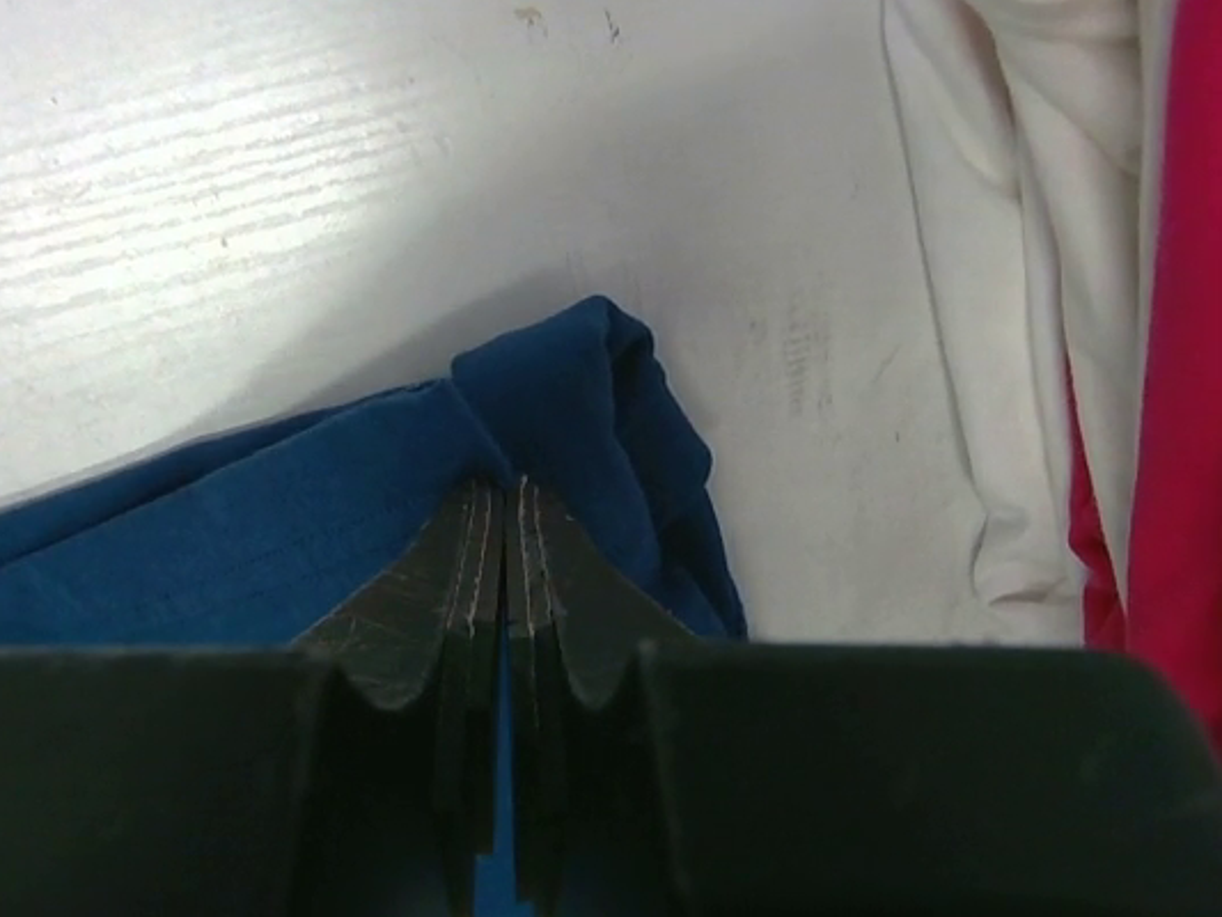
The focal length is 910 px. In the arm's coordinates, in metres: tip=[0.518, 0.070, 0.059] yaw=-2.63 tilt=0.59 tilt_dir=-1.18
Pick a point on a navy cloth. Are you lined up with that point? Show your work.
Navy cloth: at (569, 402)
Spot straight below the gripper: (483, 456)
Gap right in the picture: about 0.016 m
Gap up in the picture: about 0.010 m
Picture right, in the arm's axes = (cos(yaw), sin(yaw)) = (cos(-2.63), sin(-2.63)) = (-0.872, -0.490)
Picture up, in the arm's axes = (-sin(yaw), cos(yaw)) = (0.490, -0.872)
Move = gap right * picture right + gap up * picture up = 0.016 * (-0.872, -0.490) + 0.010 * (0.490, -0.872) = (-0.009, -0.017) m
Target = tip + move = (0.518, 0.070) + (-0.009, -0.017) = (0.509, 0.053) m
Distance to move = sqrt((-0.009)^2 + (-0.017)^2) = 0.019 m
Lined up (within 0.02 m)? 0.019 < 0.02, so yes
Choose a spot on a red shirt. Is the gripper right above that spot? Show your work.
Red shirt: at (1181, 287)
Spot straight below the gripper: (483, 456)
Gap right in the picture: about 0.113 m
Gap up in the picture: about 0.033 m
Picture right, in the arm's axes = (cos(yaw), sin(yaw)) = (cos(-2.63), sin(-2.63)) = (-0.872, -0.490)
Picture up, in the arm's axes = (-sin(yaw), cos(yaw)) = (0.490, -0.872)
Move = gap right * picture right + gap up * picture up = 0.113 * (-0.872, -0.490) + 0.033 * (0.490, -0.872) = (-0.082, -0.084) m
Target = tip + move = (0.518, 0.070) + (-0.082, -0.084) = (0.436, -0.014) m
Distance to move = sqrt((-0.082)^2 + (-0.084)^2) = 0.117 m
Lined up (within 0.02 m)? 0.117 >= 0.02, so no
